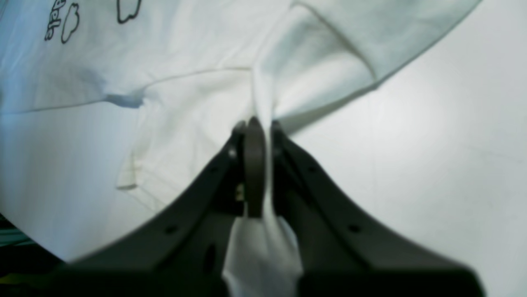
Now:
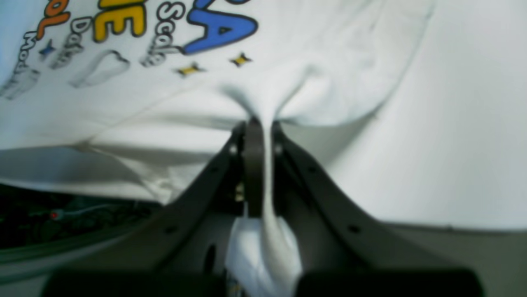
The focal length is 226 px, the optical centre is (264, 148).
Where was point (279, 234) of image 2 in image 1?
moved
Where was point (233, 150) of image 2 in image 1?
on the gripper
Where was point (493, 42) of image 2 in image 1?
out of view
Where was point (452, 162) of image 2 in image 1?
out of view
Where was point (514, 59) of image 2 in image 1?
out of view
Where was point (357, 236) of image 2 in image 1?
on the gripper
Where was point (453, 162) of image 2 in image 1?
out of view
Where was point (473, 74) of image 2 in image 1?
out of view
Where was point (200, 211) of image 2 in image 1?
on the gripper
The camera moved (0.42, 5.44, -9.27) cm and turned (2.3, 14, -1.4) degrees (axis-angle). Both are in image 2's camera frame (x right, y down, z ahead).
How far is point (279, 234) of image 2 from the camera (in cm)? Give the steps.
In image 1: it moved, so can't triangulate
Depth ≈ 9.9 cm
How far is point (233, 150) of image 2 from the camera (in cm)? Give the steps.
In image 1: it moves with the camera, so can't triangulate
Depth ≈ 9.4 cm
